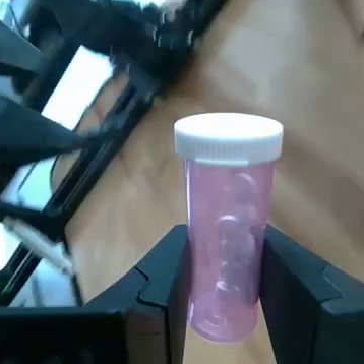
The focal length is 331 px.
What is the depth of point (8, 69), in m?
0.179
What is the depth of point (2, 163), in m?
0.187
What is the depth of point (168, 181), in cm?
47.3
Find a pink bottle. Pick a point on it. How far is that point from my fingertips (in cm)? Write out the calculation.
Where the fingertips would meet: pixel (224, 238), depth ~ 10.9 cm
Pink bottle: pixel (228, 227), depth ~ 8.5 cm
Ahead = object depth - fingertip depth = 8.5 - 10.9 = -2.4 cm
Right of the fingertips ~ -0.1 cm
Down from the fingertips ~ -0.7 cm
Total distance = sqrt(ahead**2 + right**2 + down**2) = sqrt((-2.4)**2 + (-0.1)**2 + (-0.7)**2) = 2.5 cm
